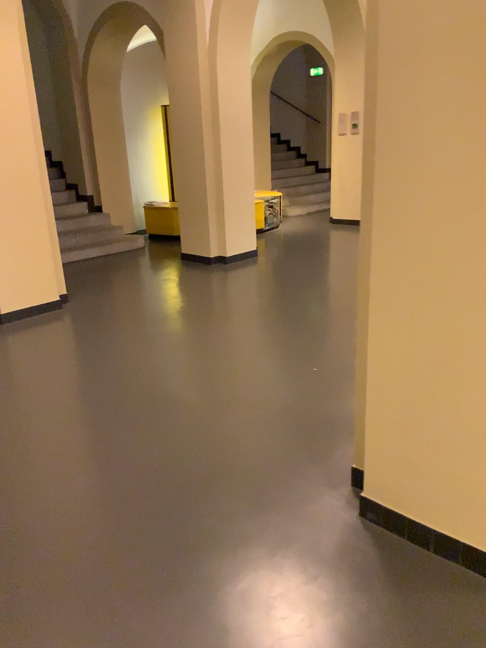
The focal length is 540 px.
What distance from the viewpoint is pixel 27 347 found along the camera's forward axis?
157 inches

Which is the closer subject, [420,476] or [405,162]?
[405,162]

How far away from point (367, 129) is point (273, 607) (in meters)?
1.57

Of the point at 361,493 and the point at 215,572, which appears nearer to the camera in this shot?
the point at 215,572

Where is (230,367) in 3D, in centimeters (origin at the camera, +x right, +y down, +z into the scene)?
(-7, 33, 347)

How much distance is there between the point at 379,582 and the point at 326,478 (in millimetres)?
593

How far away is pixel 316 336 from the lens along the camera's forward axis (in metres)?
3.91

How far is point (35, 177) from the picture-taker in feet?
14.7

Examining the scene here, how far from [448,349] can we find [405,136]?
652mm

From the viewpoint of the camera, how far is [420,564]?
1.81 metres

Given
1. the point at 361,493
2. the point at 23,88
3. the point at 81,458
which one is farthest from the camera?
the point at 23,88

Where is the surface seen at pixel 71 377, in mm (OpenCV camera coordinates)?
(-1093, 385, 3422)

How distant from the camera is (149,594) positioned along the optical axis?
1740 mm

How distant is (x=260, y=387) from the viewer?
125 inches

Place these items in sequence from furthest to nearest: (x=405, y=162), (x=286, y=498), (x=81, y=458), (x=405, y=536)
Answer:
(x=81, y=458) > (x=286, y=498) > (x=405, y=536) > (x=405, y=162)

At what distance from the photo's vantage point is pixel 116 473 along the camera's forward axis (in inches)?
94.2

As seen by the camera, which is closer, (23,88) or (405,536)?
(405,536)

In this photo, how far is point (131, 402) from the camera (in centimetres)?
306

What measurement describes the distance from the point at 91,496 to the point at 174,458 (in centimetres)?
42

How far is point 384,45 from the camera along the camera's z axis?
1.58 m

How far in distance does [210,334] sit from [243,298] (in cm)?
87

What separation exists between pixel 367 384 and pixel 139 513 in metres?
1.03

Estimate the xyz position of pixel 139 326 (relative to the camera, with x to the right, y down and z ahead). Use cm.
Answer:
(-82, 8, 429)
